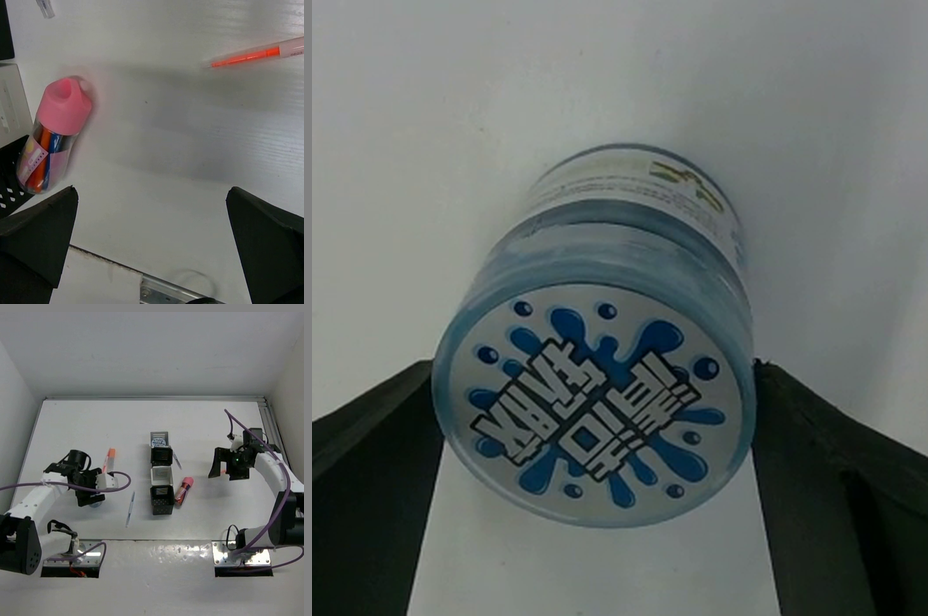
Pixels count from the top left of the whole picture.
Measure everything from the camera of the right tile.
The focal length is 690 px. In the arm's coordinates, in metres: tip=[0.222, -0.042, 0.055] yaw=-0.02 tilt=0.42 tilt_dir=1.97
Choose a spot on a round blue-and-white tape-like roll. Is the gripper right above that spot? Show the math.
Round blue-and-white tape-like roll: at (593, 401)
Going straight down, the gripper lands at: (593, 380)
Error right in the image ≈ 0.005 m
Error up in the image ≈ 0.008 m (measured parallel to the ground, though from here the point appears below the landing spot)
Image right, in the arm's axes = (cos(yaw), sin(yaw)) = (cos(-0.02), sin(-0.02)) = (1.000, -0.020)
Image up, in the arm's axes = (-sin(yaw), cos(yaw)) = (0.020, 1.000)
Move = error right × image right + error up × image up = 0.005 × (1.000, -0.020) + 0.008 × (0.020, 1.000) = (0.005, 0.008) m
Target = tip + move = (0.222, -0.042) + (0.005, 0.008) = (0.227, -0.034) m
Length of the move = √(0.005² + 0.008²) = 0.009 m
Lined up (within 0.02 m)? 0.009 < 0.02, so yes
